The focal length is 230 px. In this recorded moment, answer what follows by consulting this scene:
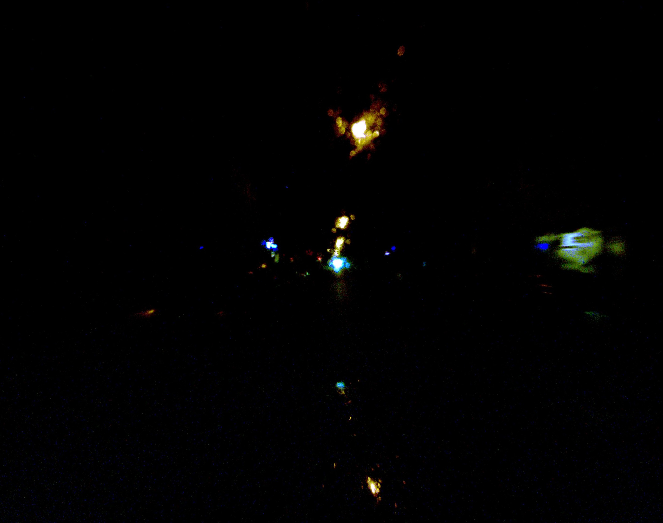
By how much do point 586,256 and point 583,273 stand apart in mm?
628

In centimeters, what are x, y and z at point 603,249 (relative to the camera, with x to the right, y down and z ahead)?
(944, -49, 812)

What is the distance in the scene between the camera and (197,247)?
9.64 meters

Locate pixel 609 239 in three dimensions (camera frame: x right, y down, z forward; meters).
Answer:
(9.95, -0.87, 8.39)

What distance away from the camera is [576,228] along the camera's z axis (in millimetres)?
8904

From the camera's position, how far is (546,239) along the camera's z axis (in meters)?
10.9

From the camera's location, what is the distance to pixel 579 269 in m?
8.89

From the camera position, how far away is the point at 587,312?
431 cm

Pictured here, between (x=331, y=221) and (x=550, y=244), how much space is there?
3544 cm

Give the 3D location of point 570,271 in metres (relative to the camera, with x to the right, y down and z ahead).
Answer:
(9.60, 0.29, 9.40)

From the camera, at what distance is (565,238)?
10.9 m

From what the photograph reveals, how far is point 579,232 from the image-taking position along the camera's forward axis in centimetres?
899

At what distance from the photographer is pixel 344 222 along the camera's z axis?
39.6m

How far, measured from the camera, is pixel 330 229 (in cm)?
4205
